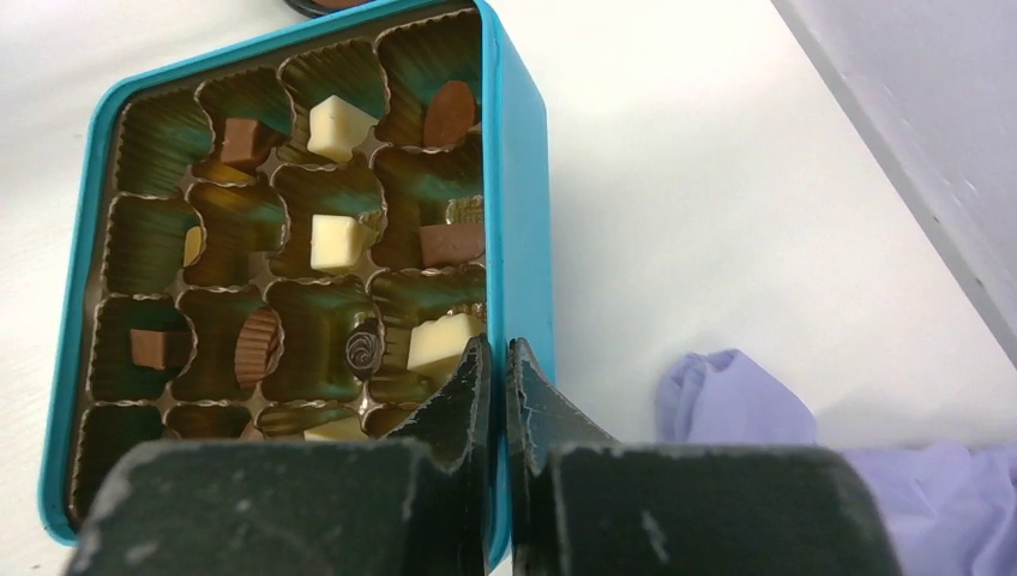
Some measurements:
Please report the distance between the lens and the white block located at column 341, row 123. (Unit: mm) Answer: 196mm, roughly.
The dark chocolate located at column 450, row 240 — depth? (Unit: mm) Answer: Maybe 186mm.
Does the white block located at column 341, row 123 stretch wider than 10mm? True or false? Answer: true
